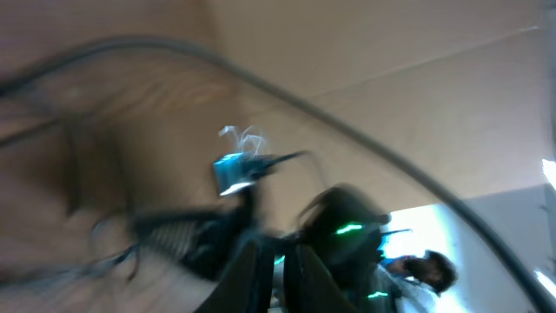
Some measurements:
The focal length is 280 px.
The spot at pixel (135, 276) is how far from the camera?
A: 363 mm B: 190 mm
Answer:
A
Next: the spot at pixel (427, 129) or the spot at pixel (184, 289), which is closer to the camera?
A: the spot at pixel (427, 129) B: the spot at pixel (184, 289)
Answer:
B
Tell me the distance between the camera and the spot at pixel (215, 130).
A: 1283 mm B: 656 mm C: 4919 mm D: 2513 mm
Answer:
B
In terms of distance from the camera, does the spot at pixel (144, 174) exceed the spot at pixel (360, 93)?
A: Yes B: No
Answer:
B
